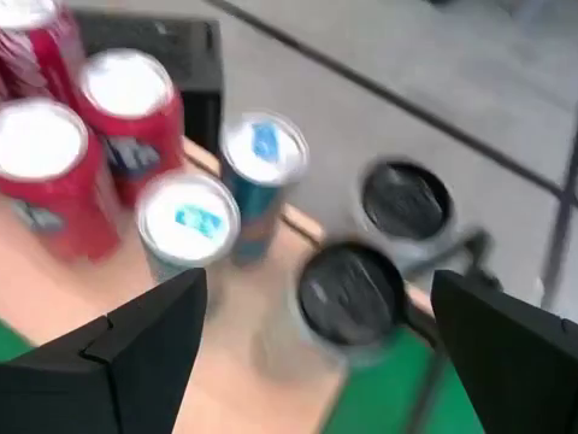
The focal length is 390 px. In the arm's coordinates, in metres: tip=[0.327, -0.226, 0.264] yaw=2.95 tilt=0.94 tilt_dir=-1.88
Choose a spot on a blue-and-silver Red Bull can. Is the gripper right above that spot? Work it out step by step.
Blue-and-silver Red Bull can: pixel (265, 152)
Where the gripper would land: (253, 397)
Error right in the picture ~ -0.010 m, after correcting for the viewing angle (in raw pixels, the point is right of the landing spot)
Error up in the picture ~ 0.116 m
Picture right, in the arm's axes = (cos(yaw), sin(yaw)) = (cos(2.95), sin(2.95)) = (-0.982, 0.190)
Picture up, in the arm's axes = (-sin(yaw), cos(yaw)) = (-0.190, -0.982)
Move = error right * picture right + error up * picture up = -0.010 * (-0.982, 0.190) + 0.116 * (-0.190, -0.982) = (-0.012, -0.116) m
New position = tip + move = (0.327, -0.226) + (-0.012, -0.116) = (0.315, -0.342) m
Distance to move = sqrt((-0.012)**2 + (-0.116)**2) = 0.117 m
Lined up (within 0.02 m)? 0.117 >= 0.02, so no
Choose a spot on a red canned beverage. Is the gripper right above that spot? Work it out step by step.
Red canned beverage: pixel (28, 30)
Where the gripper would land: (253, 397)
Error right in the picture ~ -0.172 m
Error up in the picture ~ 0.199 m
Picture right, in the arm's axes = (cos(yaw), sin(yaw)) = (cos(2.95), sin(2.95)) = (-0.982, 0.190)
Picture up, in the arm's axes = (-sin(yaw), cos(yaw)) = (-0.190, -0.982)
Move = error right * picture right + error up * picture up = -0.172 * (-0.982, 0.190) + 0.199 * (-0.190, -0.982) = (0.131, -0.228) m
New position = tip + move = (0.327, -0.226) + (0.131, -0.228) = (0.458, -0.454) m
Distance to move = sqrt(0.131**2 + (-0.228)**2) = 0.263 m
Lined up (within 0.02 m)? 0.263 >= 0.02, so no
